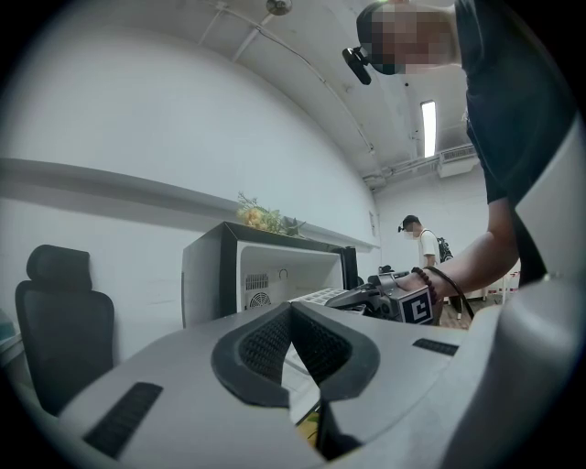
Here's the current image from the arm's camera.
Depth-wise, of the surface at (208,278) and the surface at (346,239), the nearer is the surface at (208,278).
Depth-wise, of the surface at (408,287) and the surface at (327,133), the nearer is the surface at (408,287).
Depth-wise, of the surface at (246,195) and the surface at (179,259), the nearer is the surface at (179,259).
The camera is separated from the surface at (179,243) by 55.4cm.
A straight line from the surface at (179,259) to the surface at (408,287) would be 81.4cm long.
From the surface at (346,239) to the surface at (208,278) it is 174.8cm.
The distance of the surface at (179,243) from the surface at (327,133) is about 227.0cm.
